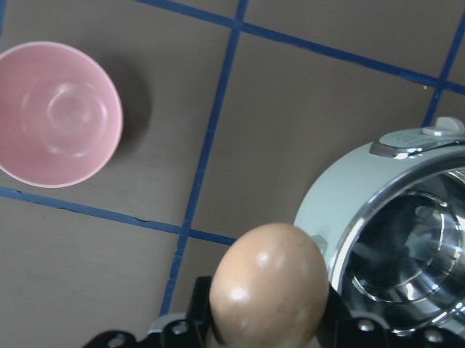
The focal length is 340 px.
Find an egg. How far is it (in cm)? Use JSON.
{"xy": [269, 290], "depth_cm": 11.7}
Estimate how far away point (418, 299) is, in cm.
37.8
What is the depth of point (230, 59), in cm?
36.6
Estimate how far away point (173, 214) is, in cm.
38.9
